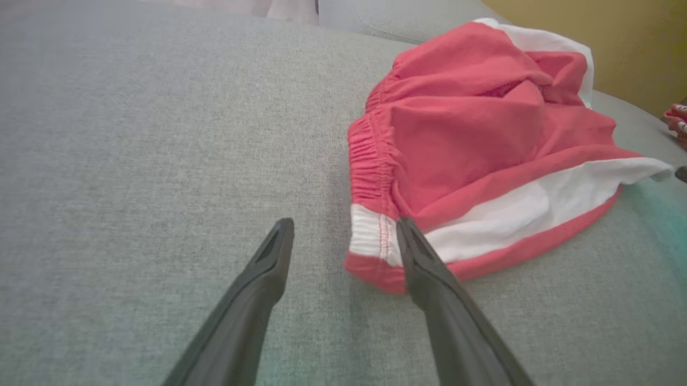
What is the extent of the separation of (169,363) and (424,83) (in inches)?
7.82

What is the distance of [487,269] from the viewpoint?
0.136 metres

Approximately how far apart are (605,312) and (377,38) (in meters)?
0.365

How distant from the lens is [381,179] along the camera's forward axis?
12.2 centimetres

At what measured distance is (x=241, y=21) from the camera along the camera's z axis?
0.290 metres

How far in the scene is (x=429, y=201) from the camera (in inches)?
5.51

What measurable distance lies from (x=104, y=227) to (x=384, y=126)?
5.64 inches

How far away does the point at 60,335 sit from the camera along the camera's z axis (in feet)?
0.316

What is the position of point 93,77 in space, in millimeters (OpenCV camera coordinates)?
(-180, -93, 179)

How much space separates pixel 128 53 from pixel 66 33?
78 millimetres

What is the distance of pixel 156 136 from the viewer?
155 mm

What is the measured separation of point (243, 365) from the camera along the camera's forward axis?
0.061m

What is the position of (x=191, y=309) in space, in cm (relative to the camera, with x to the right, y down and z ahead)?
(-6.5, 4.5, 11.1)

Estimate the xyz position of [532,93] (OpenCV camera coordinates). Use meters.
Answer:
(0.117, -0.070, 0.158)

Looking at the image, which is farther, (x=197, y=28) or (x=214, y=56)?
(x=197, y=28)

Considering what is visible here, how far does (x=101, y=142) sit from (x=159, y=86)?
0.063 m

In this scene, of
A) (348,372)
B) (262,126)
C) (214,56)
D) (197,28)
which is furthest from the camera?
(197,28)

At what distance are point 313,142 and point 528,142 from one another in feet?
0.444

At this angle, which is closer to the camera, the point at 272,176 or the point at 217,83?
the point at 272,176

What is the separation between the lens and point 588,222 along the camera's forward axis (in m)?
0.185

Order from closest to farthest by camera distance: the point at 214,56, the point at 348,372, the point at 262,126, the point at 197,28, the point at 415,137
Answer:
the point at 348,372 → the point at 415,137 → the point at 262,126 → the point at 214,56 → the point at 197,28

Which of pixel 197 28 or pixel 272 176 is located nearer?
pixel 272 176

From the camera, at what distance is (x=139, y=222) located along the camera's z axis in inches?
4.92
